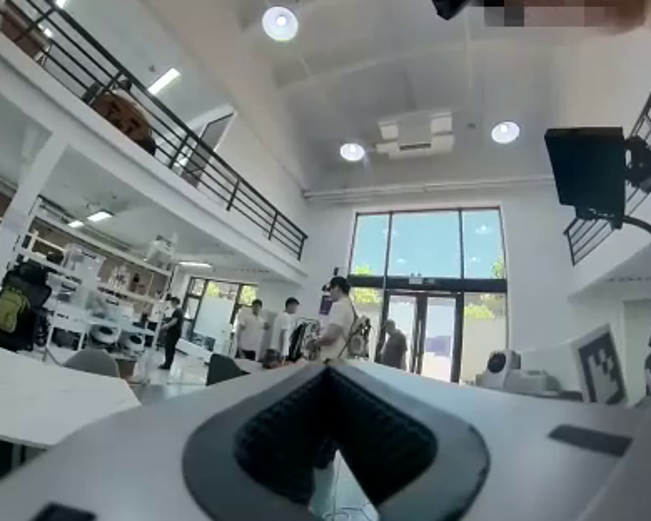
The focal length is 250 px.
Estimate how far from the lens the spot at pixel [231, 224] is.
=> Its depth is about 402.1 cm.
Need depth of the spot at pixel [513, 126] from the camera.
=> 352.9 cm from the camera.
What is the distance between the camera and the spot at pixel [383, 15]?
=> The spot at pixel [383, 15] sits about 293.7 cm away.
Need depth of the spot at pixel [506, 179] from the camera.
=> Around 442.2 cm.
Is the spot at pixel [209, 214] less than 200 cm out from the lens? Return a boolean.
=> false
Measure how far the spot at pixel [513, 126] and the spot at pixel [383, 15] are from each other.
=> That's roughly 299.8 cm.
